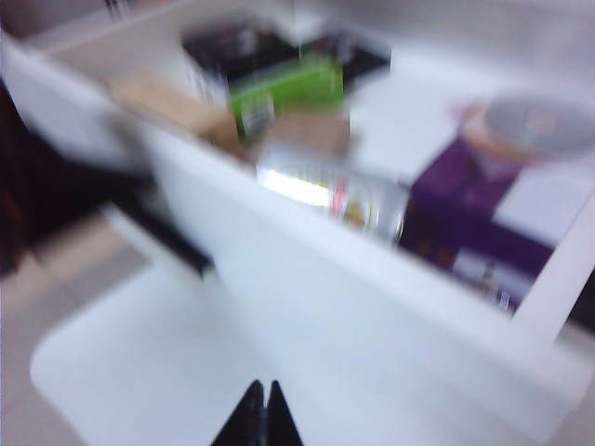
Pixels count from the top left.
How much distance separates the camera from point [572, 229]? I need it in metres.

0.217 metres

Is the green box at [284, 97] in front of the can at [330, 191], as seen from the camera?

nope

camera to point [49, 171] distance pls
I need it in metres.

0.254 metres

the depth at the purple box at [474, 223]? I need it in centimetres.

34.3 centimetres

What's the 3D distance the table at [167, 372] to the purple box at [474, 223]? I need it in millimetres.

366 millimetres

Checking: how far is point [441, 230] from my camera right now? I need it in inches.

13.4 inches

